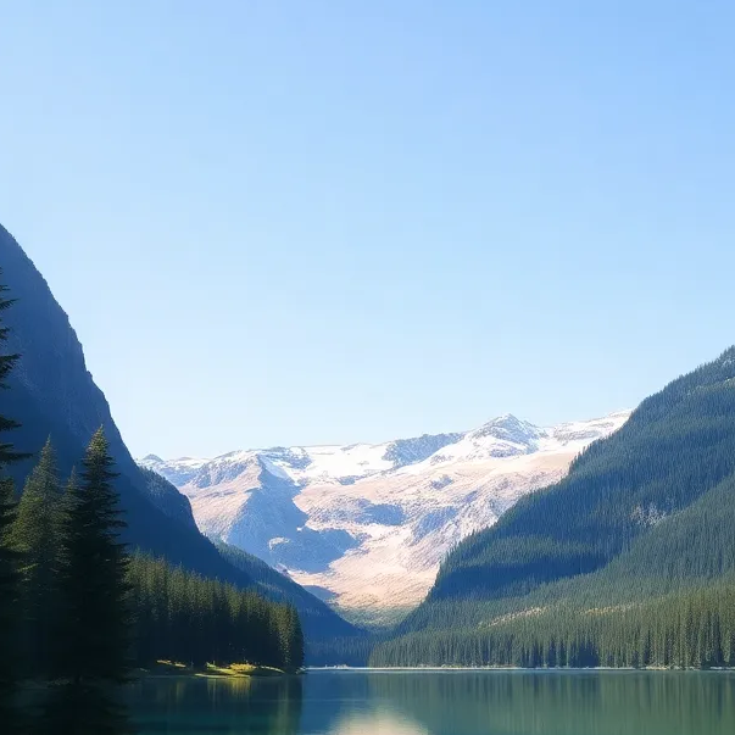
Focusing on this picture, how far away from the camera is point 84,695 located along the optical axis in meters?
38.2

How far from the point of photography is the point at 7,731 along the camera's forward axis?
32920mm

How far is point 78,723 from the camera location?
3755 centimetres

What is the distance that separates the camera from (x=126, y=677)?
38.5 m

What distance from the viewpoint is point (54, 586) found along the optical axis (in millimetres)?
39719

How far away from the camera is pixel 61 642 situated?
3848 cm

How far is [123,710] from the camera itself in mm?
38877

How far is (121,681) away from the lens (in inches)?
1539

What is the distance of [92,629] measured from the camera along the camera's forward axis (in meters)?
38.6
